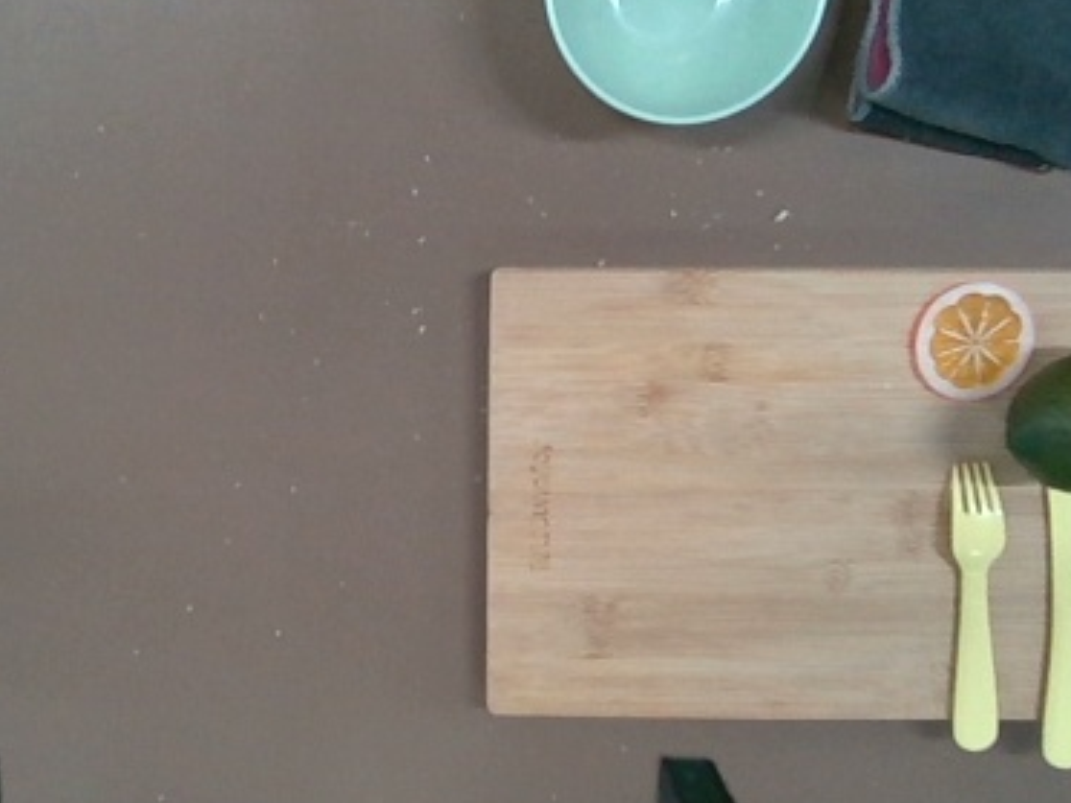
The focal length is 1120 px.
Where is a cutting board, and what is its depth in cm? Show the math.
Location: (724, 447)
Endpoints: (832, 271), (832, 718)
Apparent size = 718 − 271 = 447 px
Real size ≈ 23.6 cm
Depth = focal length × real size / apparent size = 1120 × 23.6 / 447 = 59.1 cm
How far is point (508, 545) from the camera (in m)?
0.57
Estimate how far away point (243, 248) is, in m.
0.56
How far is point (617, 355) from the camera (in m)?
0.55
